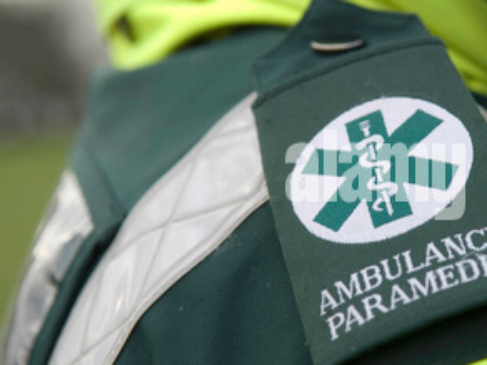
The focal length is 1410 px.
Seen from the camera, the snap button on epaulette at (337, 44) lies at a depth of 310 mm.
Seen from the camera, the point at (272, 282) lies at a depth of 280 mm.
The depth of the star of life symbol at (381, 170) is 278 mm.
In this image, the depth of the point at (437, 314) is roughly 259 mm.
From the viewpoint of this photo, the point at (219, 309) is 280 mm away.
The star of life symbol at (381, 170) and the snap button on epaulette at (337, 44) are 44 mm apart.
The camera's distance to the point at (397, 275) comes out to 265 mm.
